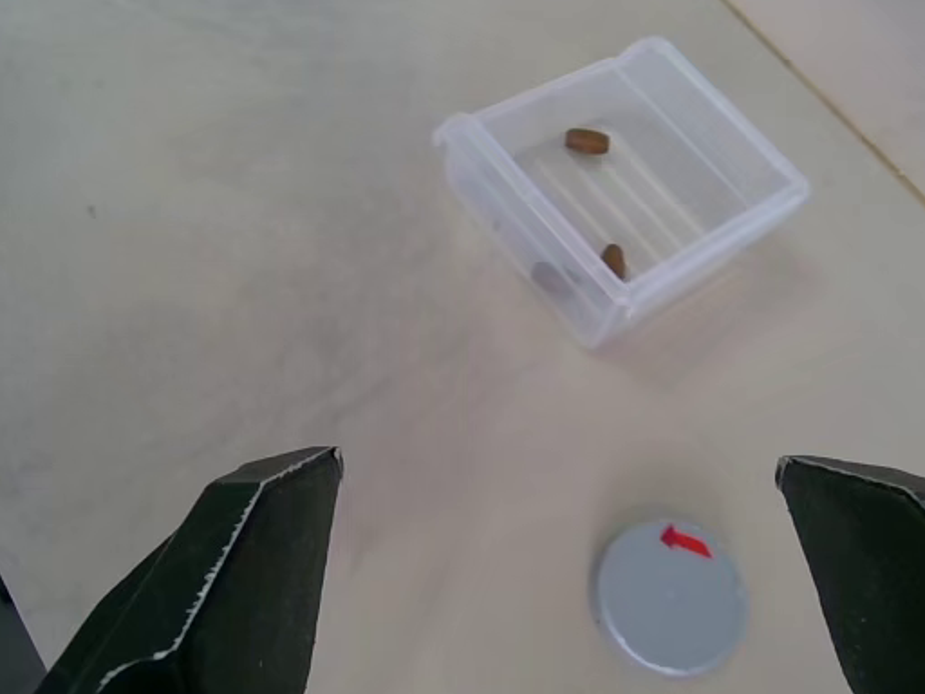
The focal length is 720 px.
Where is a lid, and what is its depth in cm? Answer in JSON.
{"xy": [669, 595], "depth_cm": 22.6}
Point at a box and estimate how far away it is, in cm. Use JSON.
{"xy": [633, 181], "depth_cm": 30.7}
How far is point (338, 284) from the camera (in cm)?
25.8
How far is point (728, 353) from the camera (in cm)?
27.9
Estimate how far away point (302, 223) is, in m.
0.266
